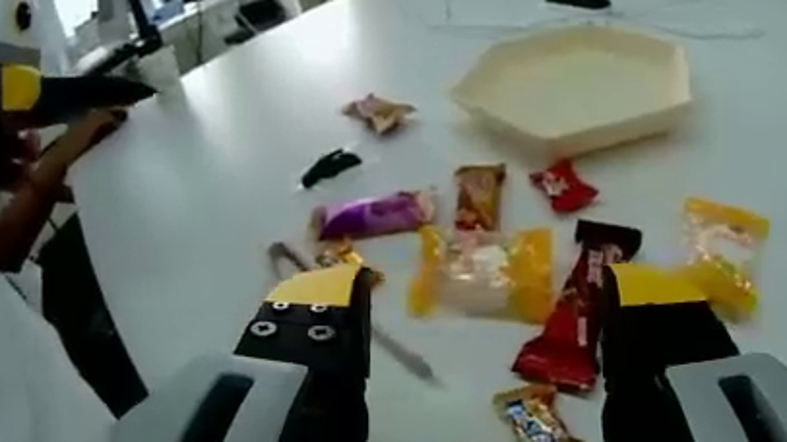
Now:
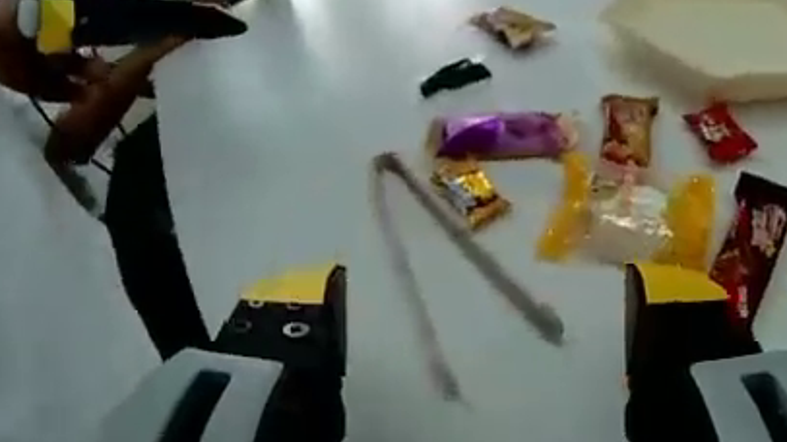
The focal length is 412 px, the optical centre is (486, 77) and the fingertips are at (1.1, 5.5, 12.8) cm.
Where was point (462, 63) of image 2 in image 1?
[336, 153]
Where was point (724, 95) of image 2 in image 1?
[567, 151]
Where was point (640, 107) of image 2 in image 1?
[487, 175]
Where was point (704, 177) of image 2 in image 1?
[544, 230]
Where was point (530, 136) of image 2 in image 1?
[391, 214]
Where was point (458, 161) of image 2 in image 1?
[337, 242]
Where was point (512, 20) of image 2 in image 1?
[377, 108]
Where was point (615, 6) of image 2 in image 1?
[462, 85]
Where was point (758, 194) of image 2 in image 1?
[595, 237]
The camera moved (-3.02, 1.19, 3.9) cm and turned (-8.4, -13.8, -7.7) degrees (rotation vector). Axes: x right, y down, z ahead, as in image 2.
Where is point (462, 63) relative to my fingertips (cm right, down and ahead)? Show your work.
Match in image 1: (336, 153)
Lens distortion: too large to triangulate
Depth ≈ 30.6 cm
Right of the camera = (x - centre x) × depth / focal length = (462 - 486) × 30.6 / 412 = -1.8 cm
Down from the camera = (y - centre y) × depth / focal length = (63 - 77) × 30.6 / 412 = -1.0 cm
From the fingertips = (right, down, depth) - fingertips = (-1.8, -1.0, 30.6) - (1.1, 5.5, 12.8) = (-2.9, -6.5, 17.8) cm
If I closed now, would that point be between the fingertips? no
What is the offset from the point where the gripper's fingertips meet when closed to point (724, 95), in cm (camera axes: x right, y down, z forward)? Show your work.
Match in image 1: (567, 151)
Lens distortion: too large to triangulate
Depth ≈ 21.9 cm
Right of the camera ≈ 14.4 cm
Down from the camera ≈ 1.1 cm
From the fingertips = (right, down, depth) - fingertips = (14.4, 1.1, 21.9) - (1.1, 5.5, 12.8) = (13.3, -4.4, 9.1) cm
If I closed now, would that point be between the fingertips? no
